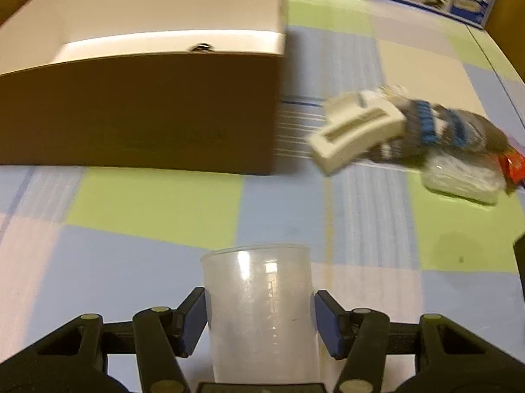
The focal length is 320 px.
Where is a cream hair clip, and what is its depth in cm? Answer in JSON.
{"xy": [357, 129], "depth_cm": 25.0}
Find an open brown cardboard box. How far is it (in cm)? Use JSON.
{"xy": [118, 125], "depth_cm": 21.7}
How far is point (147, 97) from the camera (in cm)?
19.2
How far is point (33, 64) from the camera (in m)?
0.320
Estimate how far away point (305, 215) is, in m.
0.247
